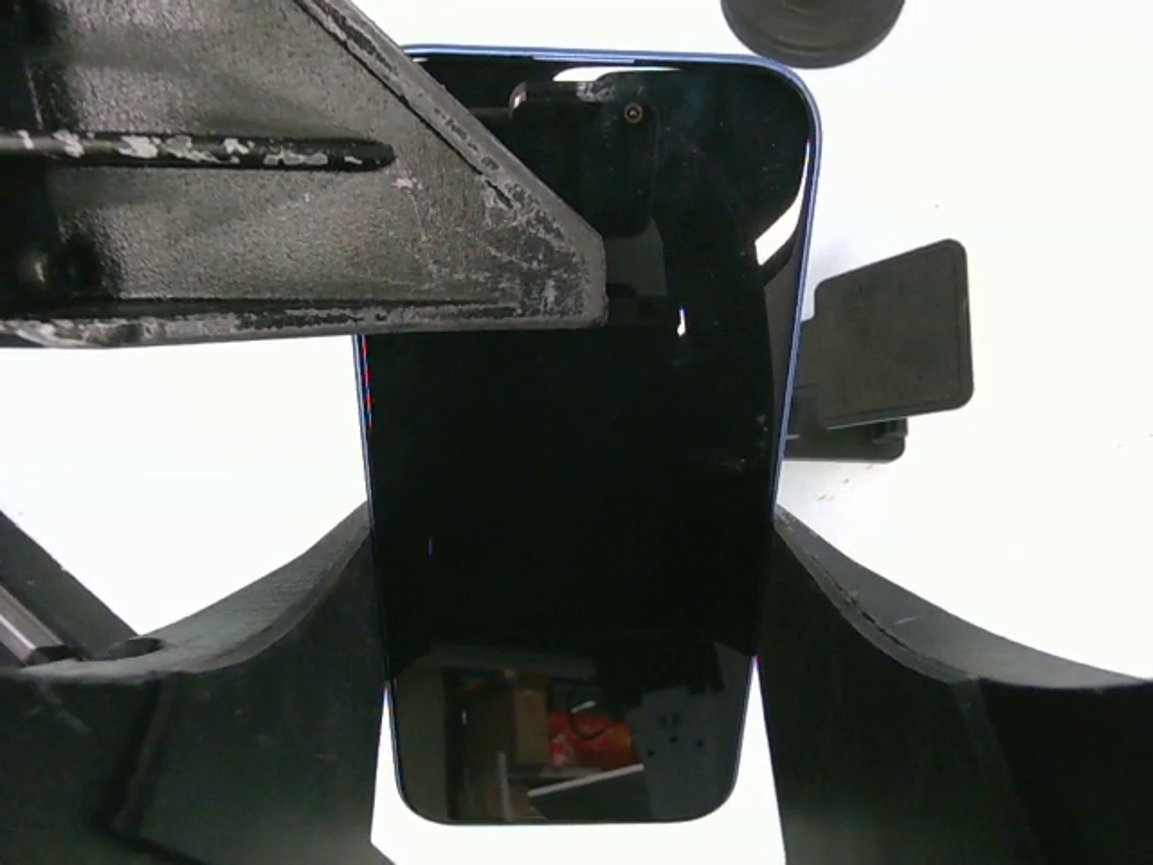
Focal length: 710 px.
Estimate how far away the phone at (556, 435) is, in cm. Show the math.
Physical span ≈ 7.1 cm
Edges: (362, 409), (778, 465)
Apparent span = sqrt((778 - 362)^2 + (465 - 409)^2) = 420 px
Depth = focal length * physical span / apparent span = 710 * 7.1 / 420 = 12.0 cm
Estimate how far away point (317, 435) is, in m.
0.406
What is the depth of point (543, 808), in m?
0.143
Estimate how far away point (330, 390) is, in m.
0.411
